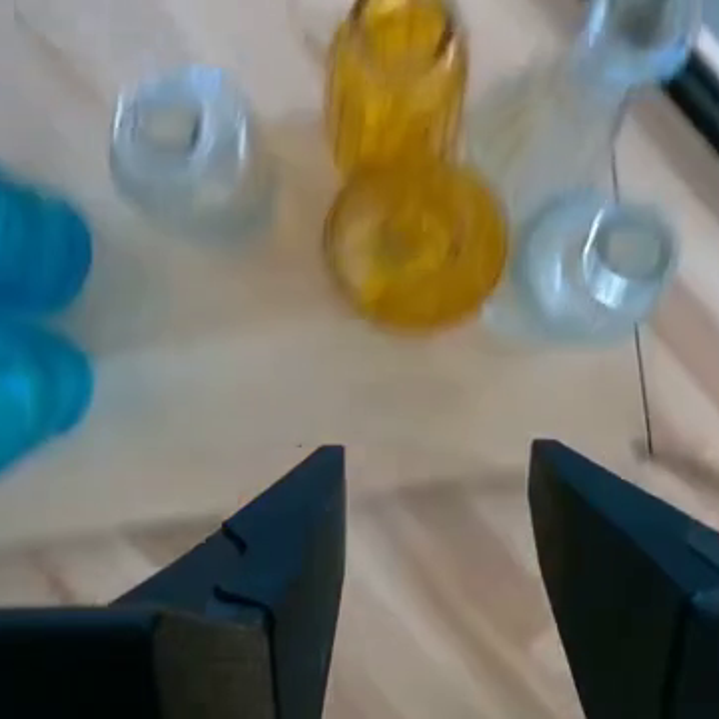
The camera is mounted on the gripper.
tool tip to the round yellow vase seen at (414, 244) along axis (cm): 14
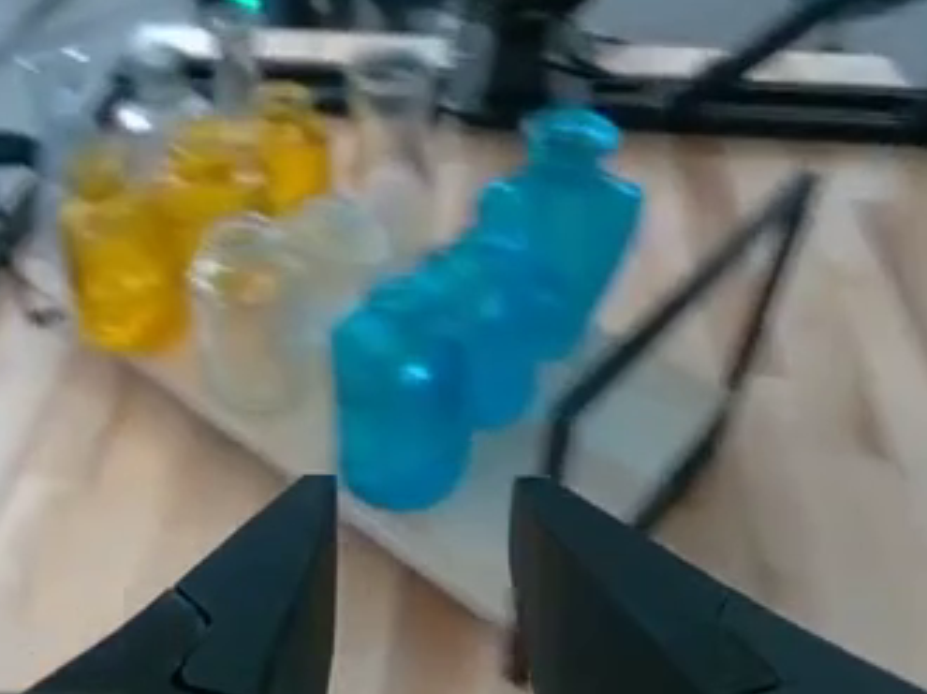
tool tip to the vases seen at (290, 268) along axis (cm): 35
